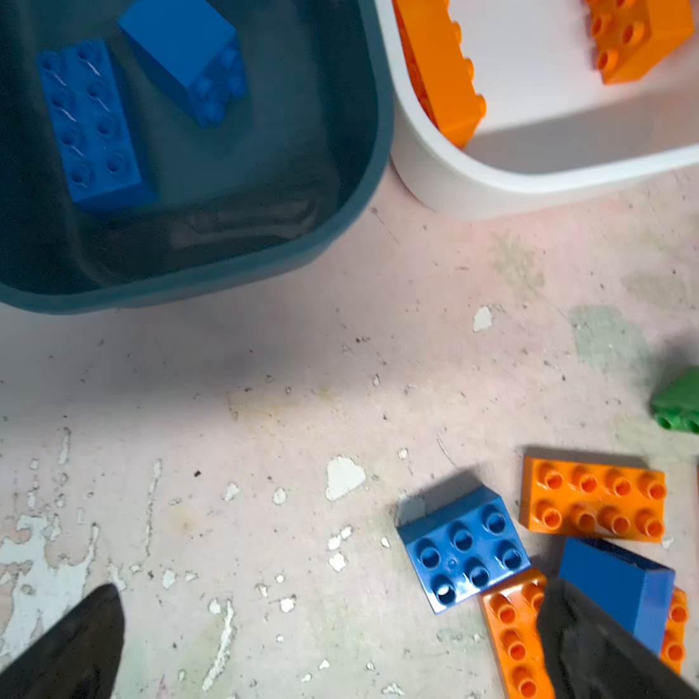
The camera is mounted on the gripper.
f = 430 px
Q1. left or right: which way does the small blue lego at (106, 185) go to reach the dark teal tub at (266, 183)?
A1. right

Q2. From the dark teal tub at (266, 183), in which camera directions and by how much does the small blue block at (461, 544) lie? Left/right, up/down, forward/back please. Answer in centimeters. Roughly is fine.
A2. 9cm to the right, 16cm down and 2cm back

Q3. Relative to the small blue block at (461, 544), is the white tub at (570, 138) on the left or the right in the image?
A3. right

Q4. Is the small blue lego at (106, 185) broader than 2cm?
A4. yep

